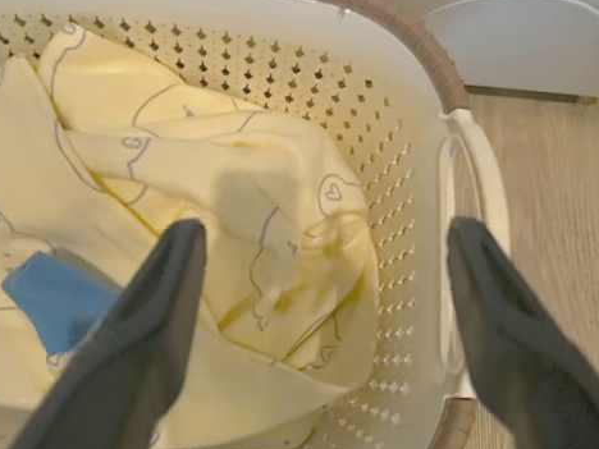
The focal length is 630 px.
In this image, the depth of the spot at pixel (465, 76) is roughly 37.4 cm.
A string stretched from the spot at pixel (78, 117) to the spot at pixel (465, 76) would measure 22.3 cm.
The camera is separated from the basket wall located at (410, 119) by 27.9 cm.
